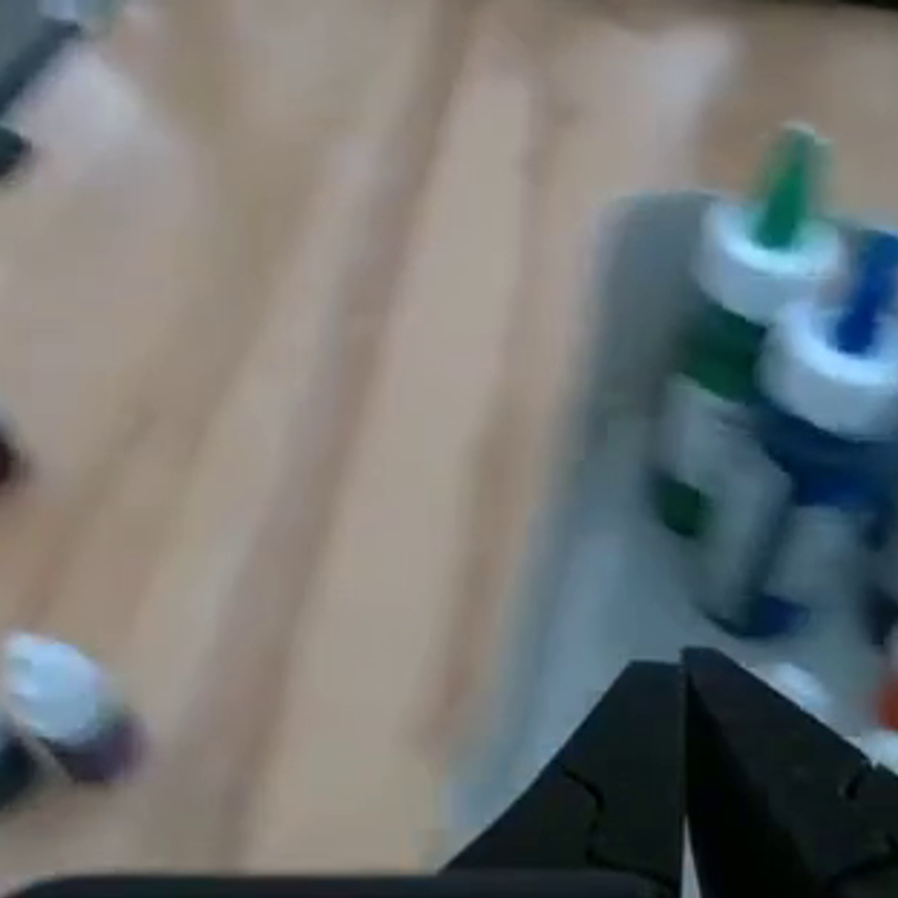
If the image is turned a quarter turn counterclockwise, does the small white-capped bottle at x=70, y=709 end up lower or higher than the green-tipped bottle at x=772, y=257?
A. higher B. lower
B
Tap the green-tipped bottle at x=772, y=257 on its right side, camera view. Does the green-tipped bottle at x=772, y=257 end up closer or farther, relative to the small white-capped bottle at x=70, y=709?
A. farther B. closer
B
